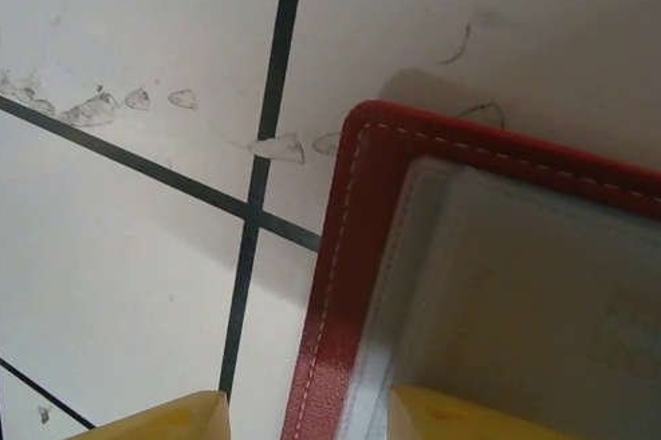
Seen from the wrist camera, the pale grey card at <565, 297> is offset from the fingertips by 3.7 centimeters right.
